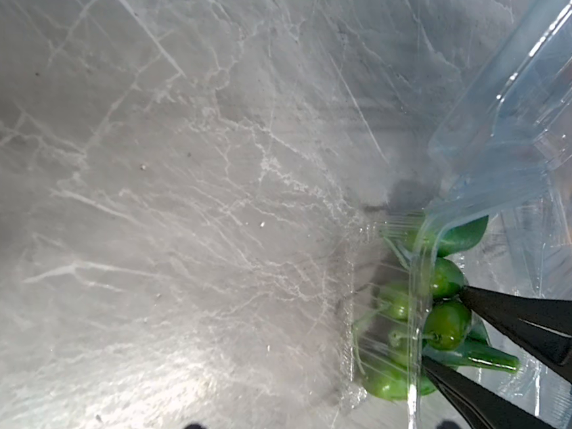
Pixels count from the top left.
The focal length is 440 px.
Looking at this photo, what's the depth of the surface at x=246, y=120?
17.5 cm
please estimate depth for the surface at x=267, y=423
20.2 cm
The surface at x=295, y=169 vs the surface at x=414, y=393, which is nearer the lens?
the surface at x=295, y=169
Along the viewing direction, how far away is the surface at x=42, y=127?
12.9 cm
Depth of the surface at x=392, y=94 from the viewer?
23.8 cm
